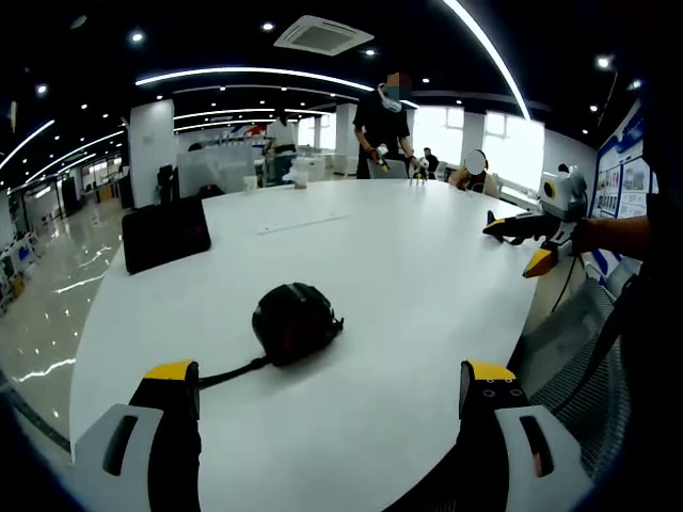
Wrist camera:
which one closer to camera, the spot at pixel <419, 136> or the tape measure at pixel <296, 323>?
tape measure at pixel <296, 323>
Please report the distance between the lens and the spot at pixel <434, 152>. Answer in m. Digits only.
5.29
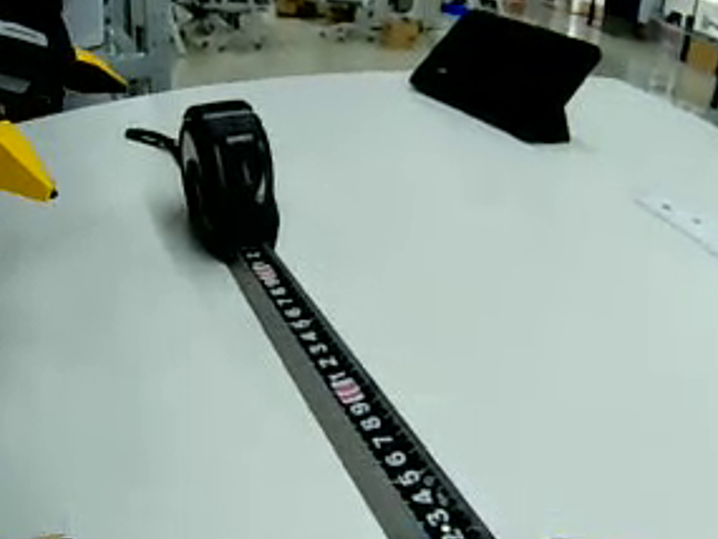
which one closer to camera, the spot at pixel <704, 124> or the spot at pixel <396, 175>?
spot at pixel <396, 175>
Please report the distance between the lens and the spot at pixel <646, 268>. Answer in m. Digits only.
0.36
